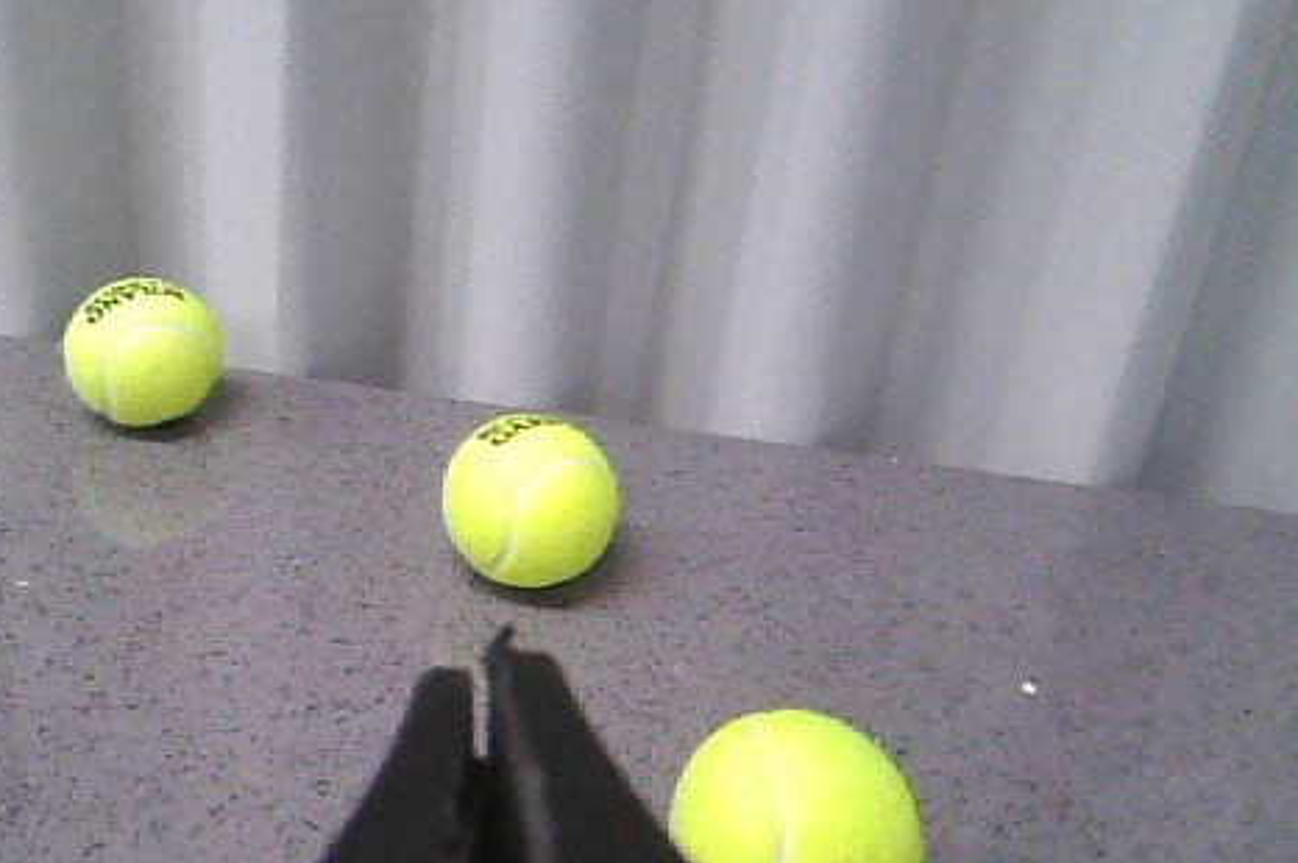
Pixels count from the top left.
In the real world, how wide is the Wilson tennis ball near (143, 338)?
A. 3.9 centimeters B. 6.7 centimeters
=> B. 6.7 centimeters
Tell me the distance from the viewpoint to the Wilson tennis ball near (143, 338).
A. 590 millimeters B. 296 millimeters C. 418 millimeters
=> A. 590 millimeters
